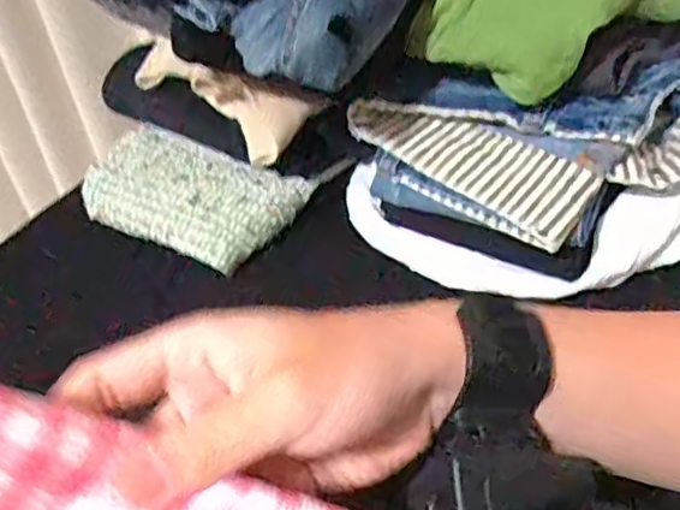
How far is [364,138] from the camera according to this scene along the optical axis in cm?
52.3

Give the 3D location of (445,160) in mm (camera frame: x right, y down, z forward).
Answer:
(73, -66, 505)

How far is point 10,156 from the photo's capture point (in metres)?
1.166

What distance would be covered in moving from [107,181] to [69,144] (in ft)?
1.635

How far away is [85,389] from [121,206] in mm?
362

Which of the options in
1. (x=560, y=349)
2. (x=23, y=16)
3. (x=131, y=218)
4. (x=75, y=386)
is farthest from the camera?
(x=23, y=16)

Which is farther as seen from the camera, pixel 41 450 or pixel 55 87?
pixel 55 87

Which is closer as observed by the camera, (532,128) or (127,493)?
(127,493)

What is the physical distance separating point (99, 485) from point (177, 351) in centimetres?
5.2

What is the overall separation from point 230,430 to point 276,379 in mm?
22

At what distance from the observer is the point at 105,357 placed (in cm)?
25.1

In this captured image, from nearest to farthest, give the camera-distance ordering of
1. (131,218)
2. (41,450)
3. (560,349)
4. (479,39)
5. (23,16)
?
(41,450) < (560,349) < (479,39) < (131,218) < (23,16)

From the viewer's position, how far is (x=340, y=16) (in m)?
0.410

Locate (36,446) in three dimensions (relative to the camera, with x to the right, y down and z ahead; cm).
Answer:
(-8.7, 5.5, 20.9)

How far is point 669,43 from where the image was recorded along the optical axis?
551 millimetres

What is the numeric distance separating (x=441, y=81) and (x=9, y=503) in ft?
1.317

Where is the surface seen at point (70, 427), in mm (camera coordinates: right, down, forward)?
(-82, 52, 220)

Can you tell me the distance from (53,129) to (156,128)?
46.5 centimetres

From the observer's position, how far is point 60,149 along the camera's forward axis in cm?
105.3

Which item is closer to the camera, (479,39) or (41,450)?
(41,450)

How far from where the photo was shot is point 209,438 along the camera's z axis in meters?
0.229

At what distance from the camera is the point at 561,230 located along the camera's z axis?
462 millimetres

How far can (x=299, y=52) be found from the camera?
41.1 cm
